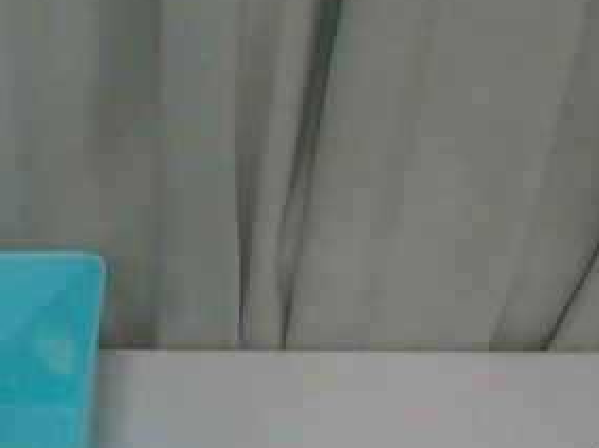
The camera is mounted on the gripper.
Query: Estimate the distance from the camera to the point at (479, 91).
Options: 18.5 inches | 8.8 inches
Result: 18.5 inches
Query: Depth estimate for the point at (267, 288), please.
Options: 10.5 inches | 21.0 inches | 5.2 inches
Result: 21.0 inches
Query: What's the distance from my viewpoint to the point at (394, 121)?
Options: 11.9 inches | 7.6 inches | 18.6 inches | 4.8 inches
Result: 18.6 inches
Query: How much further from the camera does the point at (595, 280) appear to be than the point at (502, 134)?
Options: 0.4 inches | 3.0 inches | 0.7 inches | 1.5 inches
Result: 3.0 inches
Query: Looking at this photo, what's the depth of the point at (280, 165)?
Options: 7.5 inches | 19.3 inches | 12.0 inches
Result: 19.3 inches
Query: If I'm looking through this camera, how far away is the point at (504, 208)?
Options: 40.8 inches | 82.3 inches | 20.2 inches | 166.2 inches
Result: 20.2 inches
Query: Judging from the image, how far is the point at (280, 165) from the point at (267, 288)?
Options: 1.6 inches | 3.4 inches | 0.8 inches
Result: 3.4 inches
